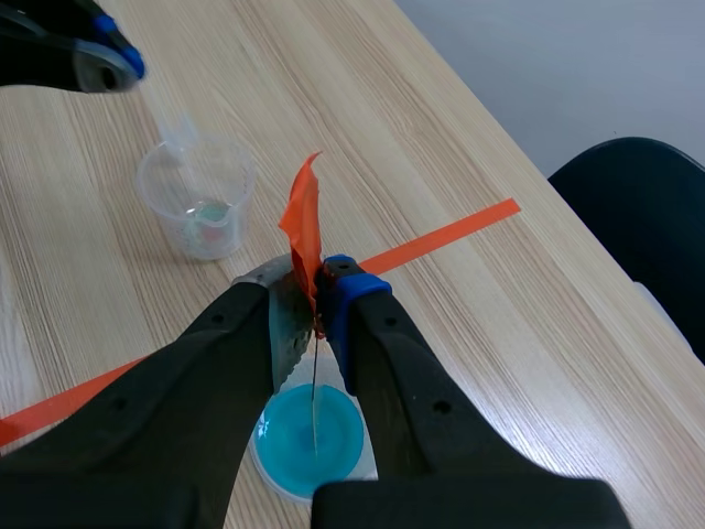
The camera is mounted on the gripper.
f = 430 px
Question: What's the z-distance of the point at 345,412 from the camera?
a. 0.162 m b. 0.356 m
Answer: b. 0.356 m

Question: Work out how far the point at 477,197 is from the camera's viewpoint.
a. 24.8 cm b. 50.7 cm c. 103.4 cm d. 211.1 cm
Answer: b. 50.7 cm

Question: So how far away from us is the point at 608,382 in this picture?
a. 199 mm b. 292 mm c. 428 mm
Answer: c. 428 mm

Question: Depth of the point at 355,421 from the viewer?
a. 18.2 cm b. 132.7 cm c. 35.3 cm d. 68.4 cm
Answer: c. 35.3 cm

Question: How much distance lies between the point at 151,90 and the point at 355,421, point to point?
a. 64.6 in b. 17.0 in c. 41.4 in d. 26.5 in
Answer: b. 17.0 in

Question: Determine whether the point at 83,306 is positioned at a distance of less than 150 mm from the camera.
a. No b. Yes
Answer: a. No

